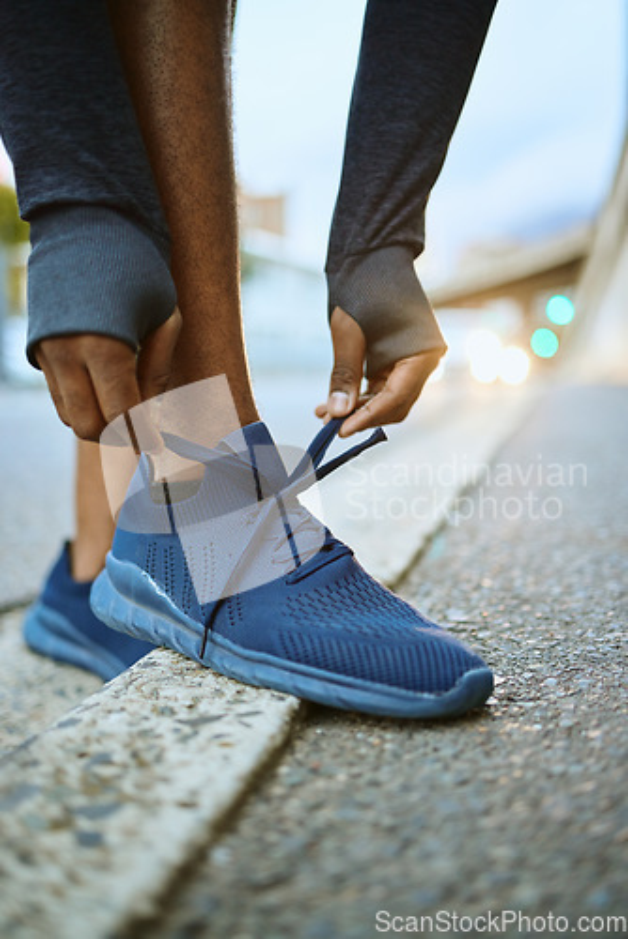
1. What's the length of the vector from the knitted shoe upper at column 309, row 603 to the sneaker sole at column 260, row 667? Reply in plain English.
Around 5.3 centimetres, point to point.
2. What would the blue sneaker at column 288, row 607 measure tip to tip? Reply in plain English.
Maybe 27.3 centimetres.
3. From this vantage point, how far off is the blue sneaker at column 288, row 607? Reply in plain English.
73.7 centimetres, roughly.
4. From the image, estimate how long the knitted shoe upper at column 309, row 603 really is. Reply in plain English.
around 25.3 centimetres
